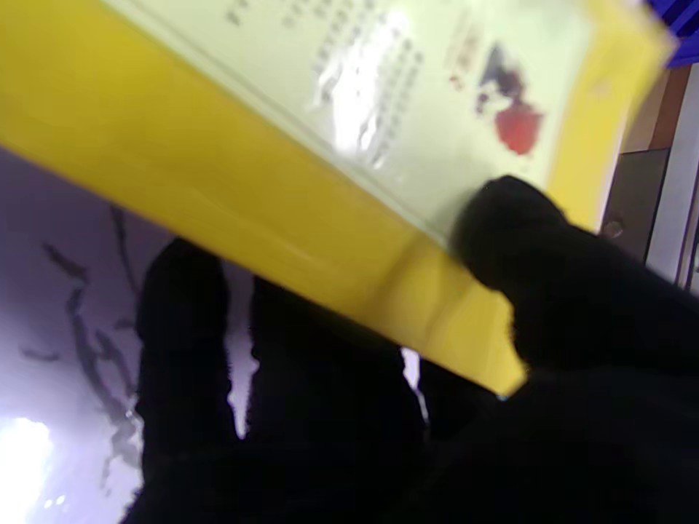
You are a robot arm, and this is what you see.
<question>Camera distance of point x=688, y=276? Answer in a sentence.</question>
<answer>The estimated depth of point x=688, y=276 from the camera is 49.2 centimetres.</answer>
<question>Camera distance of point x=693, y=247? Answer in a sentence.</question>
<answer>The estimated depth of point x=693, y=247 from the camera is 49.5 centimetres.</answer>
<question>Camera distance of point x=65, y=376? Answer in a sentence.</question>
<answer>The estimated depth of point x=65, y=376 from the camera is 9.5 centimetres.</answer>
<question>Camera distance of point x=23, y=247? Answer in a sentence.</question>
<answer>The estimated depth of point x=23, y=247 from the camera is 8.9 centimetres.</answer>
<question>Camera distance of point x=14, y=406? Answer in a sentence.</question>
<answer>The estimated depth of point x=14, y=406 from the camera is 8.8 centimetres.</answer>
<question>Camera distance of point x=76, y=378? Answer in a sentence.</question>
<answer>The estimated depth of point x=76, y=378 from the camera is 9.7 centimetres.</answer>
